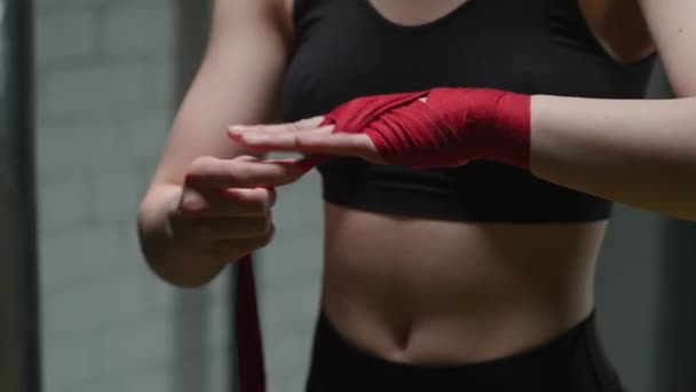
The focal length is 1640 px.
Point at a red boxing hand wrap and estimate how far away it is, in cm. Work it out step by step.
Location: (442, 125)
Edges: (323, 123), (529, 130)
Span in pixels = √((529 − 323)² + (130 − 123)²) = 206 px
Actual span ≈ 16.0 cm
Depth = focal length × actual span ÷ span in pixels = 1640 × 16.0 ÷ 206 = 127.4 cm
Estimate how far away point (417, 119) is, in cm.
127.0
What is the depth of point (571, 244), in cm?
143.5
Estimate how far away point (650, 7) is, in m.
1.31
